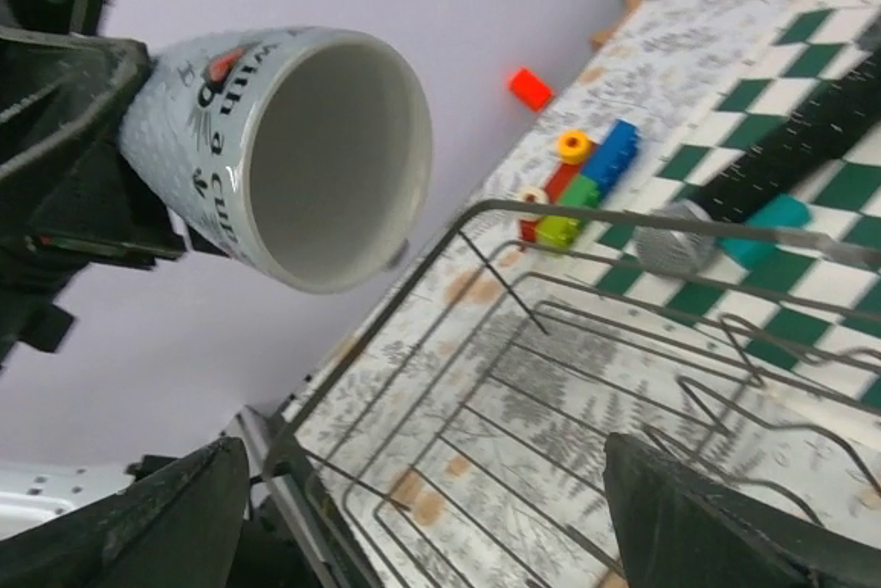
sideways move to the mug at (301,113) (centimeters; positive means right) = -3
the dish rack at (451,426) distance (gripper tips) (centimeters) = 39
TCP approach offset of the mug (centimeters) = 8
